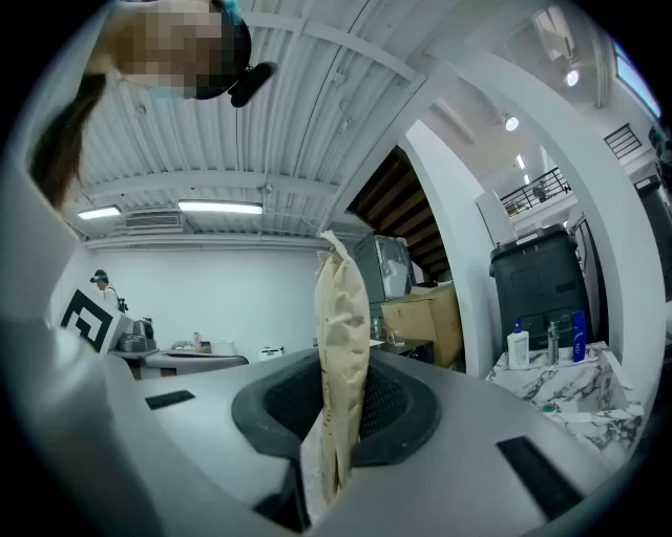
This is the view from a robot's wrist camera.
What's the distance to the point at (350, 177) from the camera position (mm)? ~1839 mm.
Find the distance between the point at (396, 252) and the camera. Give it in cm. ~191.9 cm.
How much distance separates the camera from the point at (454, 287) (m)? ~0.983 m.
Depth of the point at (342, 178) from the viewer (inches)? ~83.8 in.
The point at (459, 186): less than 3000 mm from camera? Yes.
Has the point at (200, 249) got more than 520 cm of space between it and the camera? No.
